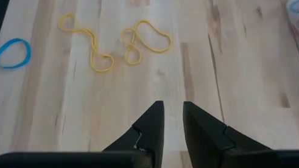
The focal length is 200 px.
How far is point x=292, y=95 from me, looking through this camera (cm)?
About 24.8 centimetres.
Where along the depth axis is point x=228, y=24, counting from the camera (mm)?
The depth is 297 millimetres.
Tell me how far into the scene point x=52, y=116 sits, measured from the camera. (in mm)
Roughly 289 millimetres from the viewpoint.
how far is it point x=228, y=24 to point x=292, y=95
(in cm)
It comes to 13.4 centimetres.
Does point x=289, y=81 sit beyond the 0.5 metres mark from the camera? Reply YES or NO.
NO
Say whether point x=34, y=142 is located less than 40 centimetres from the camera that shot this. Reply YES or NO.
YES
